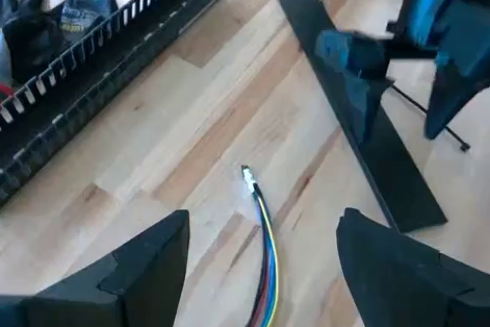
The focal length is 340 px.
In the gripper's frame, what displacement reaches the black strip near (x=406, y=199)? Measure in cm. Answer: Right: 16.2 cm; down: 8.7 cm; forward: 20.1 cm
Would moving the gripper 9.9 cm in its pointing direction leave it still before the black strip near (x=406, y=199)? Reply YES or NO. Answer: YES
